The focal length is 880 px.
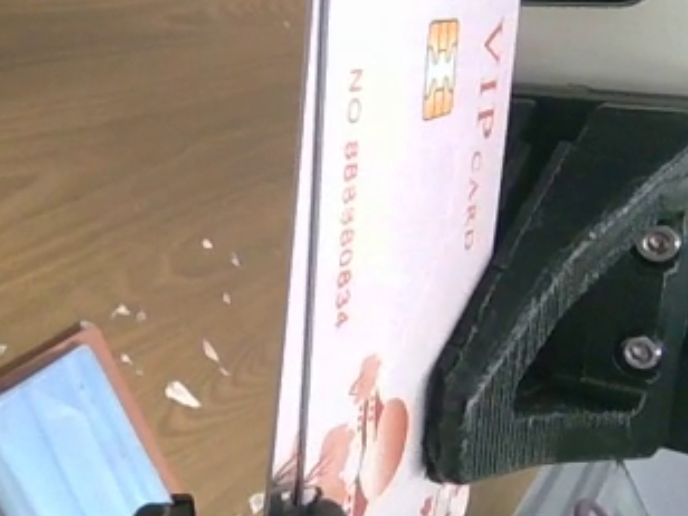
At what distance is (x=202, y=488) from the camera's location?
418 millimetres

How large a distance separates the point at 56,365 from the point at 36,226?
0.069 metres

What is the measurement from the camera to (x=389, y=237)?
3.86 inches

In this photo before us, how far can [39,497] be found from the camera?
32.5 cm

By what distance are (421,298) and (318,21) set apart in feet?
0.146

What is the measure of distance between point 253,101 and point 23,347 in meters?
0.258

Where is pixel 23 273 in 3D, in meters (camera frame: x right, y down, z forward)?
(-0.140, 0.007, 0.369)

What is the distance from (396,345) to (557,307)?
3.9cm

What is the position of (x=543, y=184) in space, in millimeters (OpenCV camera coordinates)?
(32, -12, 148)

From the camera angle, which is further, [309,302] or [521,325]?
[521,325]

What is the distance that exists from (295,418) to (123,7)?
44.4 centimetres

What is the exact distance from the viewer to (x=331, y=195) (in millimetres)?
83

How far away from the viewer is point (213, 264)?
47.6 cm

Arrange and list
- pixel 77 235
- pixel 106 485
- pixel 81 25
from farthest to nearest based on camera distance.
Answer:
pixel 81 25 → pixel 77 235 → pixel 106 485

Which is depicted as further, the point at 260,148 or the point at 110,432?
the point at 260,148

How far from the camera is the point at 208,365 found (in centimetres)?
44.9

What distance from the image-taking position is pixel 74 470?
341 millimetres

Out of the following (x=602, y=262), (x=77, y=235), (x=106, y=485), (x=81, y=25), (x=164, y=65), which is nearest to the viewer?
(x=602, y=262)

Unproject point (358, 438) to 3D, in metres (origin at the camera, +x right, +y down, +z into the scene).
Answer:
(0.001, 0.020, 0.100)

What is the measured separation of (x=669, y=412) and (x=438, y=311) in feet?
0.258

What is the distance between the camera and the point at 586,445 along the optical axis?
0.156 meters

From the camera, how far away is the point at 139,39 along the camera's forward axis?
487mm

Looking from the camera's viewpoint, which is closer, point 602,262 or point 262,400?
point 602,262
